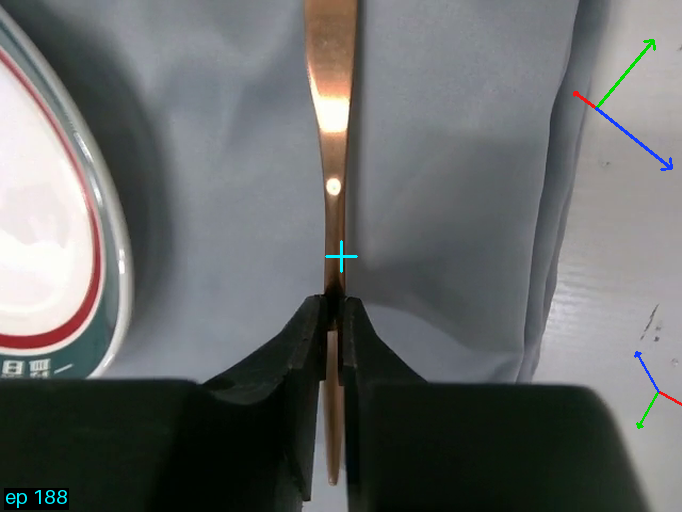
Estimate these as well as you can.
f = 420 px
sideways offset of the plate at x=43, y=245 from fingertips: left 12.5 cm
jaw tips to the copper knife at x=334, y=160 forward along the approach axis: 2.3 cm
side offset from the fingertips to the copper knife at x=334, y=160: right 0.1 cm
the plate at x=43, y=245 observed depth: 17.6 cm
